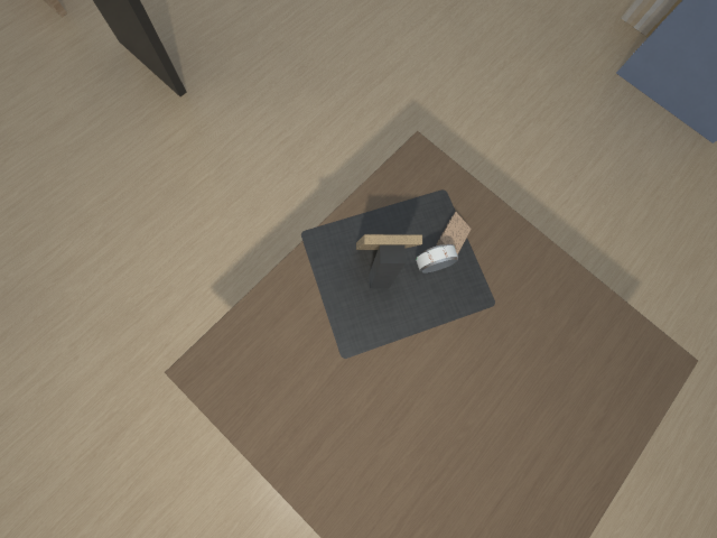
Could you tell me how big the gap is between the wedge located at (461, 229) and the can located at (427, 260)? 12 mm.
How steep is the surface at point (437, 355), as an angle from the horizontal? 0 deg.
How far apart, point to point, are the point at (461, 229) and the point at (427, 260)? 146 mm.
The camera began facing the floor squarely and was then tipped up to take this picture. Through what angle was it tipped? 16 deg.
